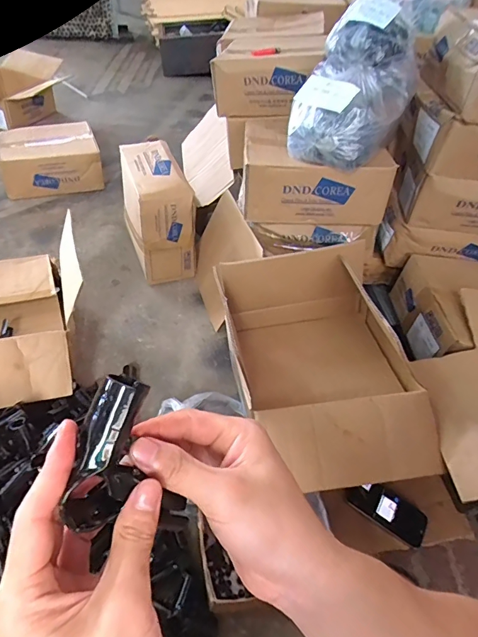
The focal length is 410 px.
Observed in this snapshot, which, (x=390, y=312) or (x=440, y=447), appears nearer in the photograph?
(x=440, y=447)

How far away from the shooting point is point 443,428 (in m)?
0.70

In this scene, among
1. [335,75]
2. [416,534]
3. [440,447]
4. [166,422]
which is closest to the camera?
[166,422]

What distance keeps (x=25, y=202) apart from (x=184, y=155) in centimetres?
59.4

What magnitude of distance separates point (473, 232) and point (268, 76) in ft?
2.08

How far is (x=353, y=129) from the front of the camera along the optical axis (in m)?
0.79

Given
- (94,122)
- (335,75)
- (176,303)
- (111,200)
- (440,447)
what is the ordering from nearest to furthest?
(440,447) < (335,75) < (176,303) < (111,200) < (94,122)

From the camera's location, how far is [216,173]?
1298 mm

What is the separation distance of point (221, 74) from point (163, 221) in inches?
16.62

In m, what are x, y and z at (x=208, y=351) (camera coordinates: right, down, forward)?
(-0.075, 0.082, 1.001)

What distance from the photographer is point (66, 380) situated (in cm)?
82.3

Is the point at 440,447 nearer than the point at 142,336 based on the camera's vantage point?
Yes

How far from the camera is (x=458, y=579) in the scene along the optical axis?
718 millimetres

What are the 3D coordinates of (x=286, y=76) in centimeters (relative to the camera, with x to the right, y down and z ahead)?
(12.1, -61.6, 101.0)

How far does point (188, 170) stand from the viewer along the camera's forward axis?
1.47 m

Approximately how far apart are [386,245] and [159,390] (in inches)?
26.70

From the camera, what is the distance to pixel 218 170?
128.3 cm

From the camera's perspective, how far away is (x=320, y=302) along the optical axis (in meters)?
0.91

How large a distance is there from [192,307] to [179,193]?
30.6cm

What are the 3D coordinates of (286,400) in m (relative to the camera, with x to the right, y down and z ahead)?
(0.093, 0.159, 0.795)

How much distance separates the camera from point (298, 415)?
27.37 inches

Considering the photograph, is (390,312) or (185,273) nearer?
(390,312)

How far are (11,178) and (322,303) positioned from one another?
1161 millimetres
